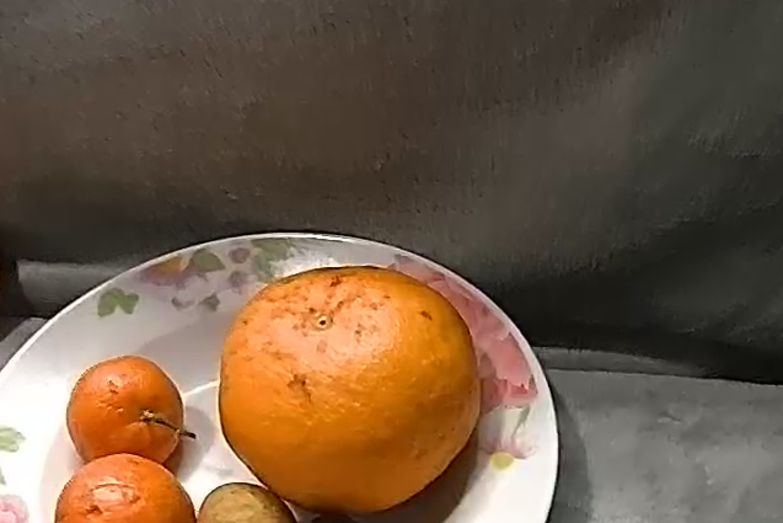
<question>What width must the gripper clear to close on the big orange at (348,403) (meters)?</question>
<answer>0.068</answer>
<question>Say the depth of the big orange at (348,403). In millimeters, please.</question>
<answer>180</answer>
